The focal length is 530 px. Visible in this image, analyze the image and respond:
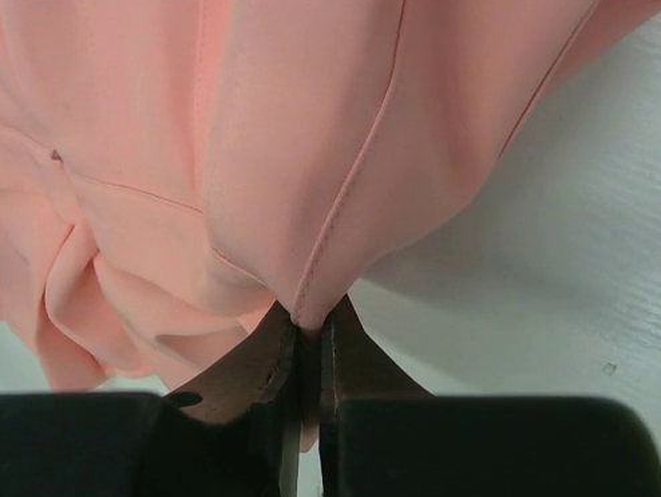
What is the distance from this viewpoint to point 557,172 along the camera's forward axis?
157 millimetres

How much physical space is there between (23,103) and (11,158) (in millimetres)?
46

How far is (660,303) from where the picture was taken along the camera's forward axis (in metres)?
0.156

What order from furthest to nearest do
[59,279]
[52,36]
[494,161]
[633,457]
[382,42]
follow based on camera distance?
1. [59,279]
2. [52,36]
3. [494,161]
4. [382,42]
5. [633,457]

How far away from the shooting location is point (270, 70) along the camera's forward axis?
0.107 m

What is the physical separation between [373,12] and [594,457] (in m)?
0.087

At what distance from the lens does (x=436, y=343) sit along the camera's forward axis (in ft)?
0.638

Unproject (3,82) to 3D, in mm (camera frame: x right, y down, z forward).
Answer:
(-120, -61, 190)

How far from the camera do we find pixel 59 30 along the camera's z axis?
16.5cm

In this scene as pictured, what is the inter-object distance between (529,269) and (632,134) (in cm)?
5.0

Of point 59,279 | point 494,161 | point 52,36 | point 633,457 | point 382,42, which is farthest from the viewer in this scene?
point 59,279

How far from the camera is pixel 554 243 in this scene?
0.164 metres

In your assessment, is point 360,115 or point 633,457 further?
point 360,115

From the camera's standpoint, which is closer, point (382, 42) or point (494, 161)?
point (382, 42)

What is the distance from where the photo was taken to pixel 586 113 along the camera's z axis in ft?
0.486

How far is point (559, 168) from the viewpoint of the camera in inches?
6.15

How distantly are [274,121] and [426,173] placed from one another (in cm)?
3.6

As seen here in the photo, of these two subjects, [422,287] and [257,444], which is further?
[422,287]

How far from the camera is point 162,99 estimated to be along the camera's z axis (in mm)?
157

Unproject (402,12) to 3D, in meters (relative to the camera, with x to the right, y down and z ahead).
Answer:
(0.014, -0.045, 0.100)

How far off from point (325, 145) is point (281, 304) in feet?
0.128

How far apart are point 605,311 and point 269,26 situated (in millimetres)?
131

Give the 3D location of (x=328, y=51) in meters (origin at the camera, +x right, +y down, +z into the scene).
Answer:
(0.000, -0.038, 0.101)
